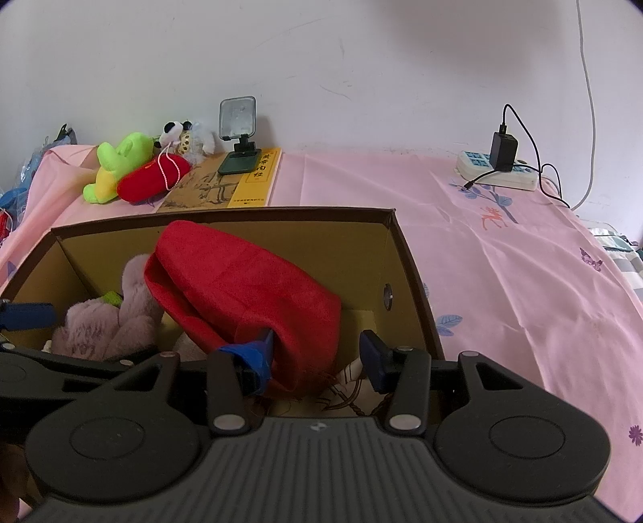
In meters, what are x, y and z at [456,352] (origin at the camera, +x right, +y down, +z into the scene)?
(0.119, 0.077, 0.235)

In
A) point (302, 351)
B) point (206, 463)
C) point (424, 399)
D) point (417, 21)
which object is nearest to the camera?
point (206, 463)

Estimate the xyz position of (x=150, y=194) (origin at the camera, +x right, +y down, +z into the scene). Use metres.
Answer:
(-0.307, -0.126, 0.470)

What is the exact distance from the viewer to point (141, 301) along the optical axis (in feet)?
0.596

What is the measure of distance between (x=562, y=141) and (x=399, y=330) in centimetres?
72.5

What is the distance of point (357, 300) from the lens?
0.859ft

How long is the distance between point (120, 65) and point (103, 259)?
1.695ft

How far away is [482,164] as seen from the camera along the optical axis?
47.7 centimetres

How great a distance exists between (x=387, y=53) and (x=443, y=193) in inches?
11.33

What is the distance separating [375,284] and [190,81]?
1.779 ft

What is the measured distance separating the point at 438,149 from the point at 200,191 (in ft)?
1.561

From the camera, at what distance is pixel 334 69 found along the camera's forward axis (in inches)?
18.73

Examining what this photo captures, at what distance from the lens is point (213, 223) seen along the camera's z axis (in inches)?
8.39

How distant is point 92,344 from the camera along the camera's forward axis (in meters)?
0.145

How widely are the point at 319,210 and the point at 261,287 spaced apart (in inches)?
2.73

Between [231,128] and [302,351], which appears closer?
[302,351]

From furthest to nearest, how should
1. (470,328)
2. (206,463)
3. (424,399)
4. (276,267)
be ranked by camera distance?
(470,328) > (276,267) > (424,399) > (206,463)

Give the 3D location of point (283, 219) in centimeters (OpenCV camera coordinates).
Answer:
(-2.7, -3.2, 21.3)

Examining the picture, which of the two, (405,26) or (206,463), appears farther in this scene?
(405,26)

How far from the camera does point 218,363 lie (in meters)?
0.093

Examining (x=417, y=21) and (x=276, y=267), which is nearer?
(x=276, y=267)

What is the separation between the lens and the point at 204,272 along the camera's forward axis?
0.567 ft

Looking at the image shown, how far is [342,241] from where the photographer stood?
222mm
